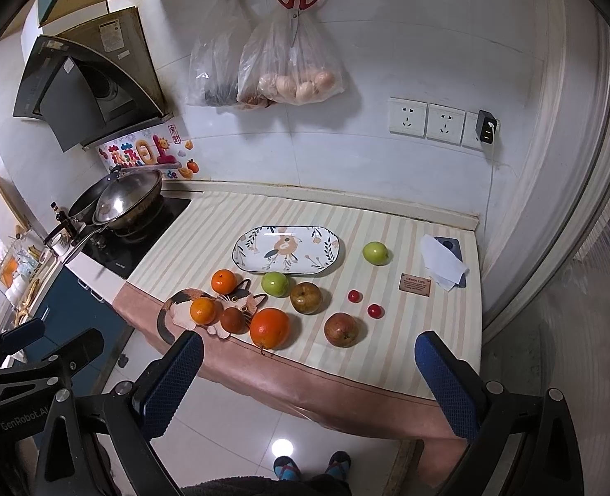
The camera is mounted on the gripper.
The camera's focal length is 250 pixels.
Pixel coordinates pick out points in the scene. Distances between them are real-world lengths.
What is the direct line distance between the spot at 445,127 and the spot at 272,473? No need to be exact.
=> 1.42 m
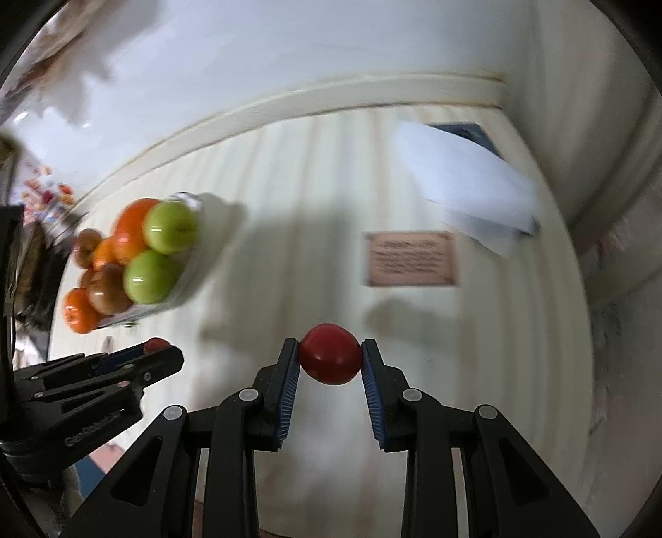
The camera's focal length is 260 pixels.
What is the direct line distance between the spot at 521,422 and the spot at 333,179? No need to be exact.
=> 0.28 m
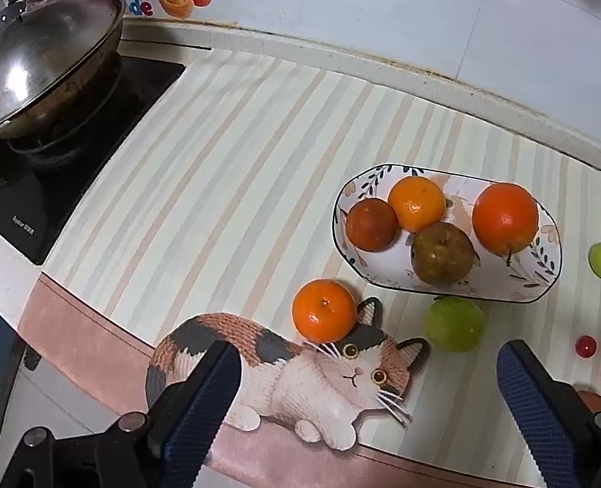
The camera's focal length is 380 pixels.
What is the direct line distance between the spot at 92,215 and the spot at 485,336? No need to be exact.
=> 0.51 m
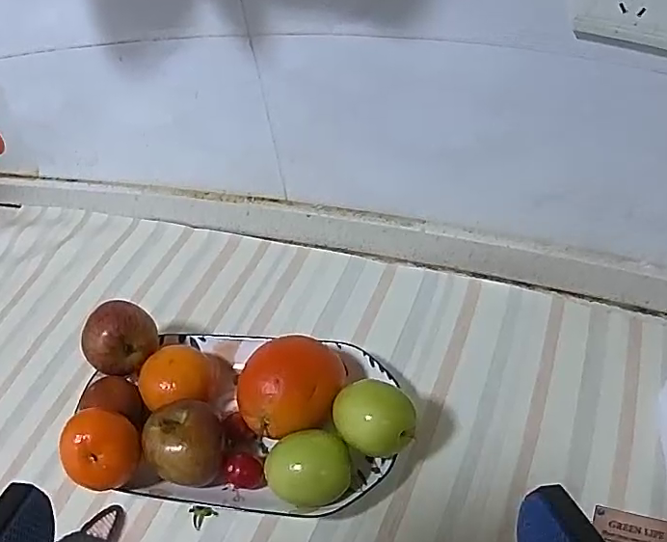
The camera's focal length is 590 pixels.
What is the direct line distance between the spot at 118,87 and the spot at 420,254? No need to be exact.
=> 0.35 m
